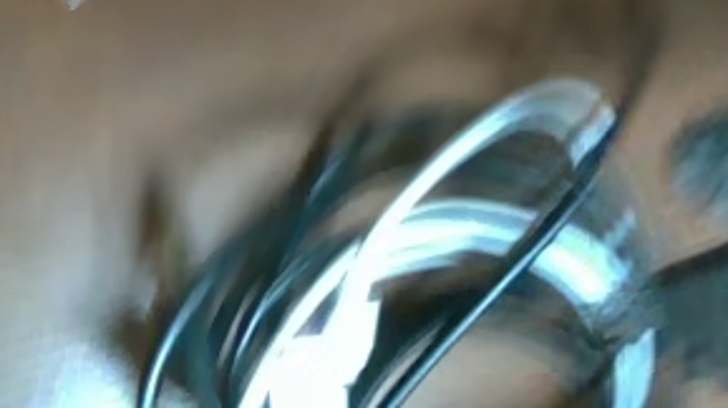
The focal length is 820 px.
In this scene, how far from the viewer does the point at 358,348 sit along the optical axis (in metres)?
0.213

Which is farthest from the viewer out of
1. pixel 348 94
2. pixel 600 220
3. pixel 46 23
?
pixel 600 220

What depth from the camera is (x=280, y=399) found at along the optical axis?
207 mm

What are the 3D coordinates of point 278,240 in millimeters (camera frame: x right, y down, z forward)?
(-22, 9, 210)

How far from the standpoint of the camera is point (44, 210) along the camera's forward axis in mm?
191

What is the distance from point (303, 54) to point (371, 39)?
0.74 inches

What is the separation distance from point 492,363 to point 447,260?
35 mm

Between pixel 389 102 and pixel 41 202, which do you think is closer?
pixel 41 202

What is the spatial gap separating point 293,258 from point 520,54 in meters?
0.084

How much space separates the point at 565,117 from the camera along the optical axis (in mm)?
234

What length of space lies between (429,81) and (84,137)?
8.9cm

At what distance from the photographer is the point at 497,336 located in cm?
23.4

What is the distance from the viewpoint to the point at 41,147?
0.189 meters

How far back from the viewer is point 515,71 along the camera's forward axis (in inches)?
8.96

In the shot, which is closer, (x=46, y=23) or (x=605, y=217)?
(x=46, y=23)

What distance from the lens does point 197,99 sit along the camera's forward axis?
200 mm

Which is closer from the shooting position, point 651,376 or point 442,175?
point 442,175

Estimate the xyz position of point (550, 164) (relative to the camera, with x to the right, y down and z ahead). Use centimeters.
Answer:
(5.3, -1.1, 23.3)

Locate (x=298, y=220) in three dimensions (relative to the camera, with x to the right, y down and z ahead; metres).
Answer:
(-0.017, 0.004, 0.211)

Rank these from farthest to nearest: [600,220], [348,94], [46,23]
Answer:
[600,220] → [348,94] → [46,23]

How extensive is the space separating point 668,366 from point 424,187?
0.103 meters

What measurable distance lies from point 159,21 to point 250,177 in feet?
0.144

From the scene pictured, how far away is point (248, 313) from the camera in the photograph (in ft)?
0.682
